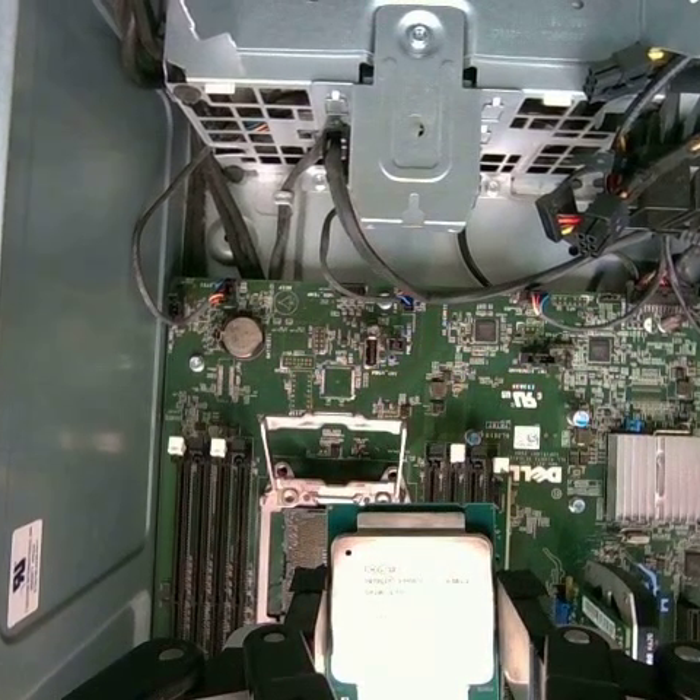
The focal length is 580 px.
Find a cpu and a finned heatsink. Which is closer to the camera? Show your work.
Cpu: pixel (411, 607), depth ~ 14.0 cm
Finned heatsink: pixel (658, 479), depth ~ 28.2 cm
Comparison: 14.0 < 28.2
Closer: cpu
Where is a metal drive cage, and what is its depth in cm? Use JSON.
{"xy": [409, 101], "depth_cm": 21.6}
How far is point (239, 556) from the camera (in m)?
0.287
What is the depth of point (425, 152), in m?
0.215
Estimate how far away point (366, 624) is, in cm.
13.9
